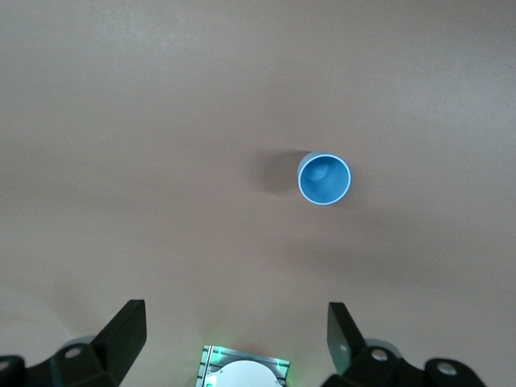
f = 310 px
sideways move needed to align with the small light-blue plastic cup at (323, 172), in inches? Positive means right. 5.2
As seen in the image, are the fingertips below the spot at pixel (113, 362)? no
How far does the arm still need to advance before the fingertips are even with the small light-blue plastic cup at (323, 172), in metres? 0.414
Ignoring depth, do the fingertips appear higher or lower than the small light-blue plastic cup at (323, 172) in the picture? lower
